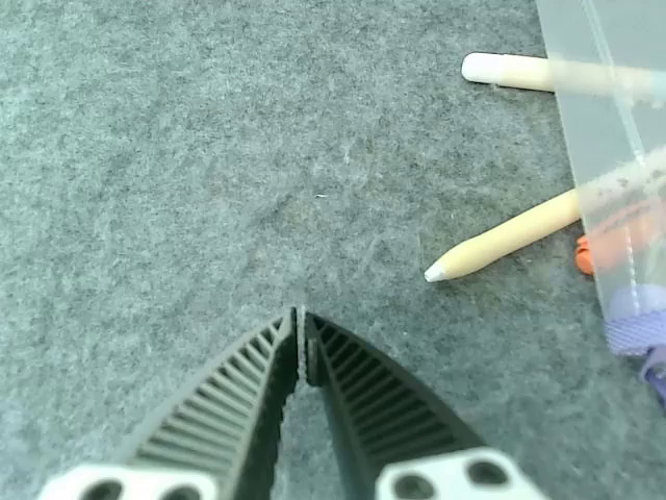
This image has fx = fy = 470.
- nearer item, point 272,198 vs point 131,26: point 272,198
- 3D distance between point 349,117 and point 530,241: 3.4 inches
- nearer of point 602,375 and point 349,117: point 602,375
